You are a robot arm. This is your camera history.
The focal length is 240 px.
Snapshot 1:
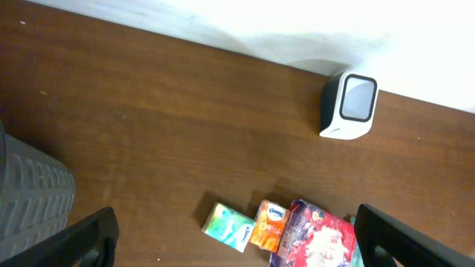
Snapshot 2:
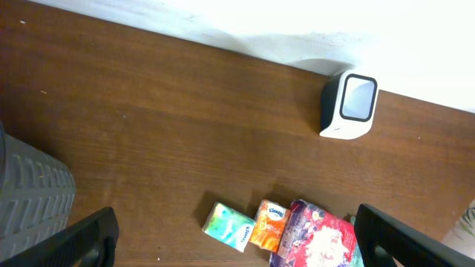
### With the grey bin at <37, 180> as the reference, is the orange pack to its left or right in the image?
Right

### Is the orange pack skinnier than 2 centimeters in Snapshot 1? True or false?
False

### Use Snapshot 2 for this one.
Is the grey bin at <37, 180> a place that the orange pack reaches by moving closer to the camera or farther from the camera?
Closer

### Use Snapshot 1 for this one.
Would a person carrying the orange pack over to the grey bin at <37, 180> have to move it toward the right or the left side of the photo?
Left

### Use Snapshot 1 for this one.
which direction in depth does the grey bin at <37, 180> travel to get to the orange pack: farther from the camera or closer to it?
Farther

